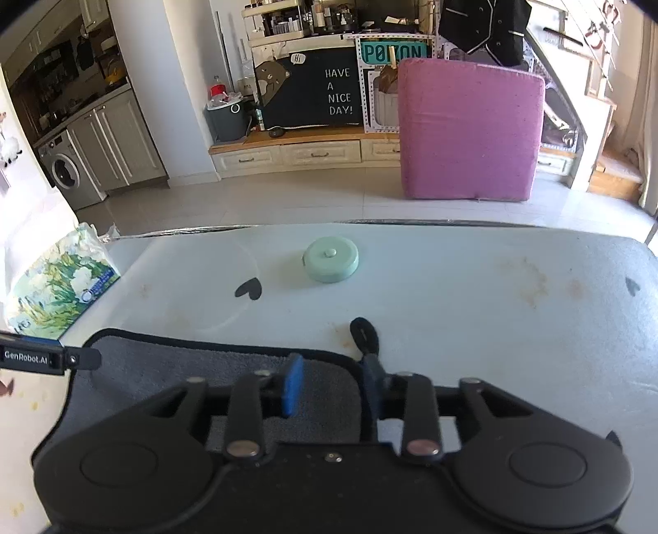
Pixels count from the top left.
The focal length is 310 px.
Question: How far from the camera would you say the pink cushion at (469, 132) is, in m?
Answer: It's about 1.247m away.

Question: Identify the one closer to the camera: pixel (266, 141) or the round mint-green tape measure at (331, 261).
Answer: The round mint-green tape measure at (331, 261), by the look of it.

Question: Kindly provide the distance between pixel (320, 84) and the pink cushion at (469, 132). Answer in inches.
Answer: Looks like 33.6in.

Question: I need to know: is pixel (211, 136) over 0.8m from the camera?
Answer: yes

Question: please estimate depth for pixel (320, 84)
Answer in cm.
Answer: That's 145.4cm.

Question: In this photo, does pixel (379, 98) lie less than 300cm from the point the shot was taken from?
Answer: yes

